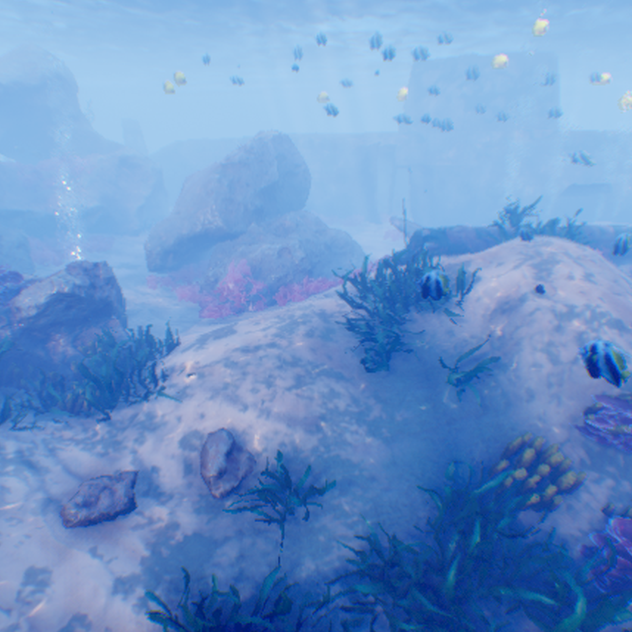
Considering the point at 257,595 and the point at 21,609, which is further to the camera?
the point at 257,595

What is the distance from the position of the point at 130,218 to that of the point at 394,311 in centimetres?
2134

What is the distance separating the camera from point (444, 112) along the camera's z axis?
114 ft

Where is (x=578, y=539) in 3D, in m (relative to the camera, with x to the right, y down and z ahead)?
(3.97, 3.44, 7.56)

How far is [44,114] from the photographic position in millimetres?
26790

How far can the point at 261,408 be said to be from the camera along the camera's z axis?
28.7ft

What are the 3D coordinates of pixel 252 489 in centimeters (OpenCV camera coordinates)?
(-106, 284, 756)

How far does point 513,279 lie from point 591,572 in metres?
5.70

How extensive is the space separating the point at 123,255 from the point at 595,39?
37.3m

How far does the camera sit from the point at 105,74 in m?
62.9

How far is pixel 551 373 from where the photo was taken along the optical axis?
30.4 feet

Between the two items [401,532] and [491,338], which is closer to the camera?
[401,532]

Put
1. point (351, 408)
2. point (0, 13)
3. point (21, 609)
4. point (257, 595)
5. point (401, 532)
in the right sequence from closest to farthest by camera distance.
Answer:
point (21, 609) → point (257, 595) → point (401, 532) → point (351, 408) → point (0, 13)

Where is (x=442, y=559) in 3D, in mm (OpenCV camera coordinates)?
(1798, 3521, 6940)

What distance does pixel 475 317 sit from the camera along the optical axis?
10219mm

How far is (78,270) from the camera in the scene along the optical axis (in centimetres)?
1140

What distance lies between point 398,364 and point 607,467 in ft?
12.9

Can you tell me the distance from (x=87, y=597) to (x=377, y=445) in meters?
5.07

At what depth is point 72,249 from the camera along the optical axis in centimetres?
2103

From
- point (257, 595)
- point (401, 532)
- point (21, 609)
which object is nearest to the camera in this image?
point (21, 609)

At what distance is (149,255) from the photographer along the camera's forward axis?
18.0m

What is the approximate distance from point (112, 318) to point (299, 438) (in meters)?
6.60

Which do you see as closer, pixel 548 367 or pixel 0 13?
pixel 548 367
